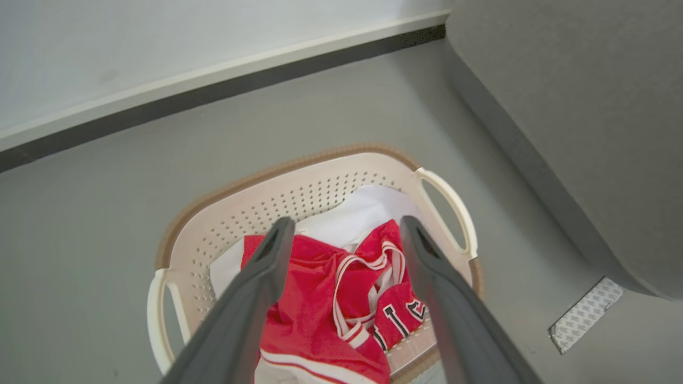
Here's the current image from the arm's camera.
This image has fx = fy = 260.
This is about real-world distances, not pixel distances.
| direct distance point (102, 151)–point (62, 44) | 168 mm |
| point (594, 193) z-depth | 337 mm |
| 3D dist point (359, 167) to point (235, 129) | 267 mm |
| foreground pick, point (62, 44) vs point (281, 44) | point (62, 44) |
